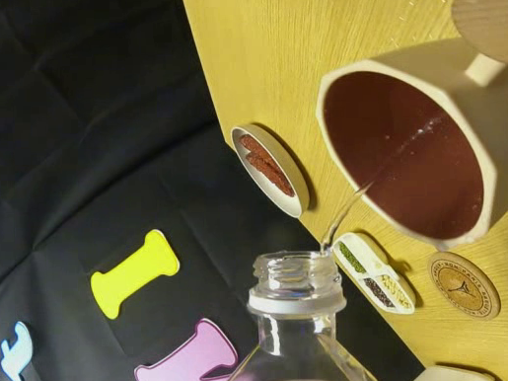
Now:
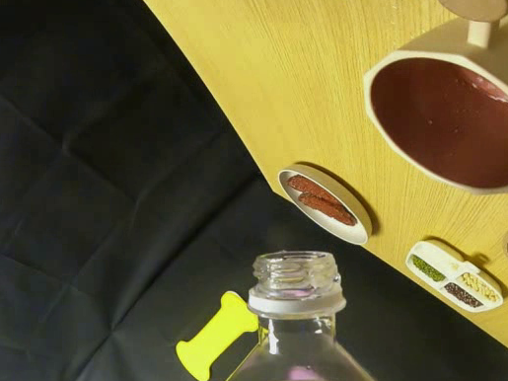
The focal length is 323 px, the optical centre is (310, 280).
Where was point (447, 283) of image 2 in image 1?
[366, 277]
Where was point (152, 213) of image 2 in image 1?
[100, 141]
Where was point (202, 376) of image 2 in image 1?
[111, 312]
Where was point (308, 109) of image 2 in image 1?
[280, 75]
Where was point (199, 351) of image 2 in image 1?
[113, 286]
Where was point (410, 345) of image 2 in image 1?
hidden
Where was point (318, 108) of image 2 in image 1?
[290, 77]
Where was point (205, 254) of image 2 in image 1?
[140, 190]
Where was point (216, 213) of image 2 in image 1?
[163, 151]
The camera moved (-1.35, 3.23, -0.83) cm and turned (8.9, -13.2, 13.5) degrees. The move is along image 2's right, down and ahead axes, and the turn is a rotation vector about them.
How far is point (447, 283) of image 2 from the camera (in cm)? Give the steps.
In image 1: (366, 277)
Lens distortion: too large to triangulate
Depth by eye: about 49.6 cm
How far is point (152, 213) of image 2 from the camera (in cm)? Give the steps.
In image 1: (100, 141)
Lens distortion: too large to triangulate
Depth by eye: about 92.1 cm
